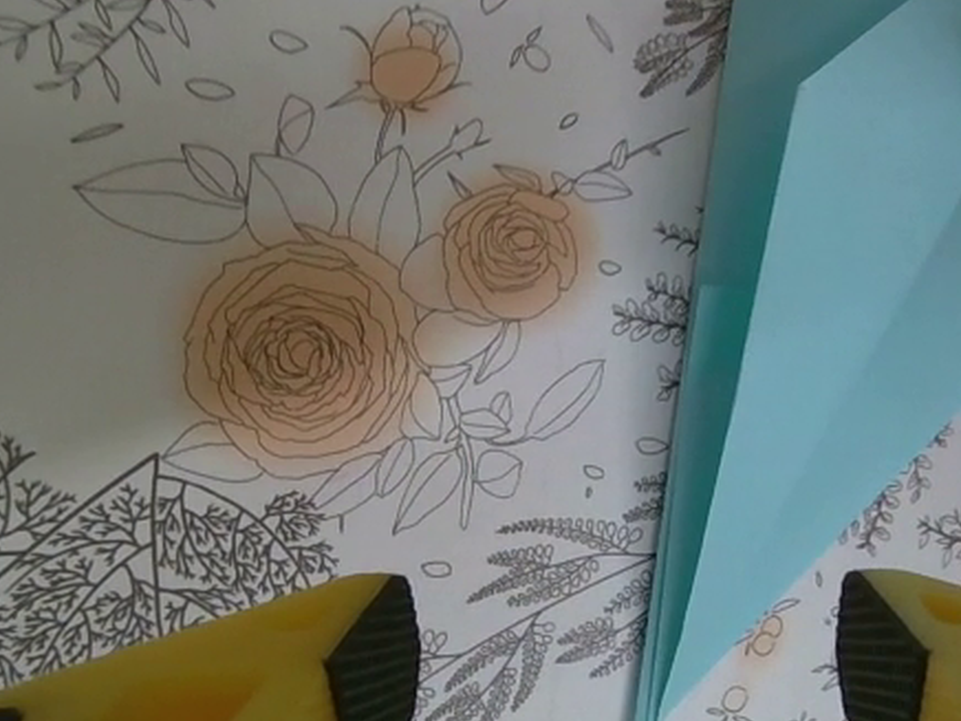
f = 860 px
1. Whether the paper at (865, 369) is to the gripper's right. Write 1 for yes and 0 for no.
1
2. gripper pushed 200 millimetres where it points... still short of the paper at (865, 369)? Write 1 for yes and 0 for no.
0
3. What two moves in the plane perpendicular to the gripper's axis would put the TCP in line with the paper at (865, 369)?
right by 54 millimetres / down by 26 millimetres
